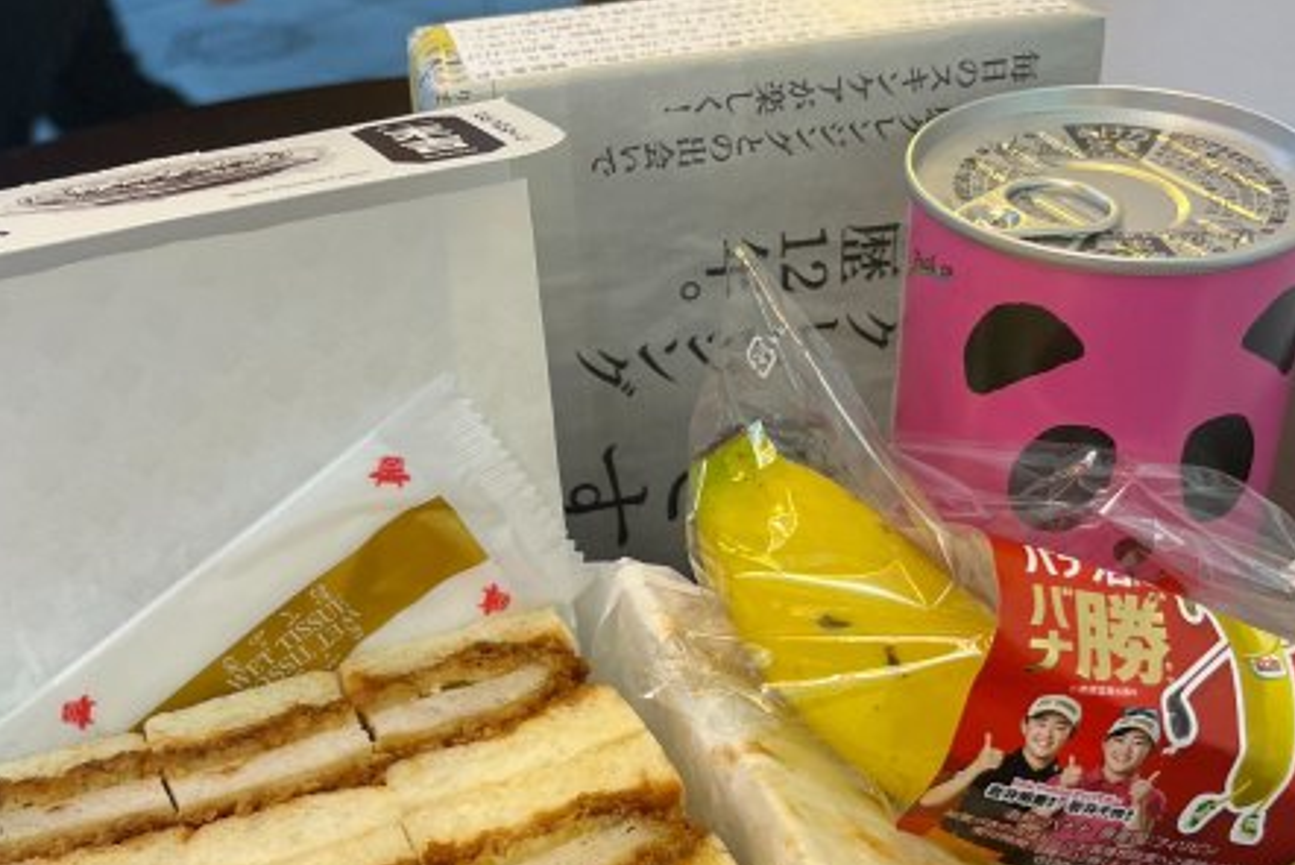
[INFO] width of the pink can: 86 mm
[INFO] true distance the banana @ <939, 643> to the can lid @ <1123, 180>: 105 mm
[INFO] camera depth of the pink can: 419 mm
